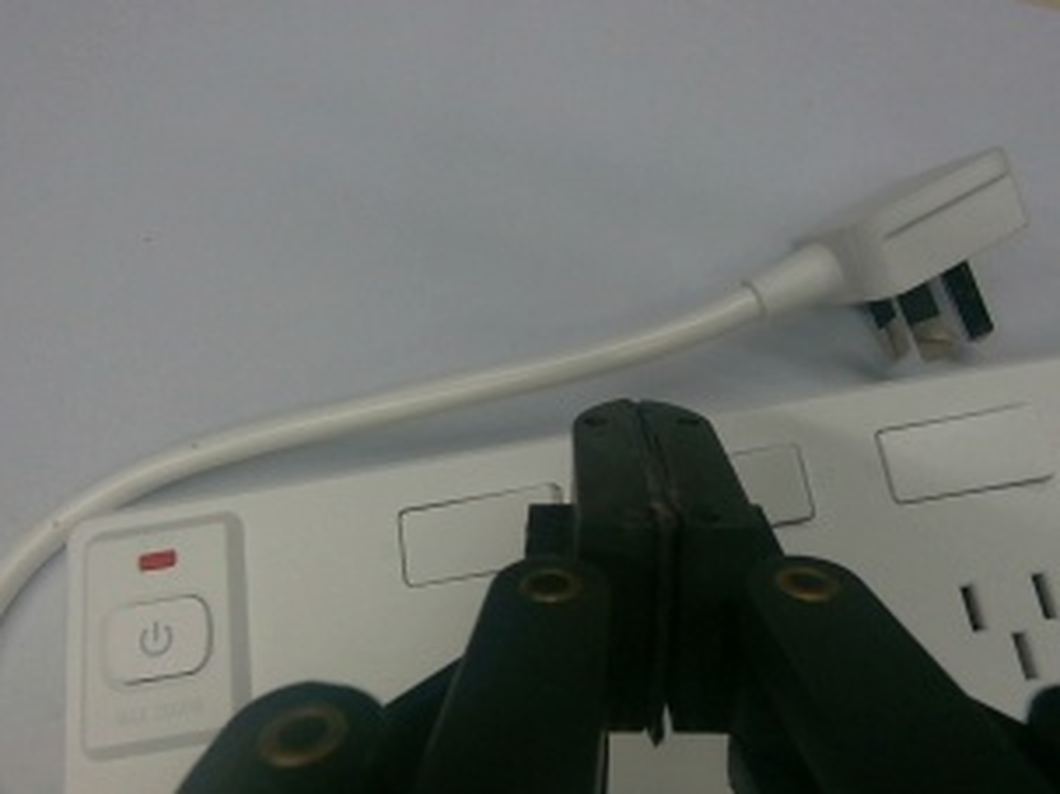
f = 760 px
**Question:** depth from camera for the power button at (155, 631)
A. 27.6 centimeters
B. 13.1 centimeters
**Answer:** B. 13.1 centimeters

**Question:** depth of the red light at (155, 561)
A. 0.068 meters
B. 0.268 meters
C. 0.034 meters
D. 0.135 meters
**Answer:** D. 0.135 meters

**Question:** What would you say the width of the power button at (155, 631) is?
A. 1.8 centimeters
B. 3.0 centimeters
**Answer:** A. 1.8 centimeters

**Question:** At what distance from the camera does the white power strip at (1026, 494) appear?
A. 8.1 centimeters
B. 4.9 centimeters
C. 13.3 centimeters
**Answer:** C. 13.3 centimeters

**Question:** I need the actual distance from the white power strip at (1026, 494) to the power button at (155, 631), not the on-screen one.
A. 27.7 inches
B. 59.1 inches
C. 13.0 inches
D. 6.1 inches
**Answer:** D. 6.1 inches

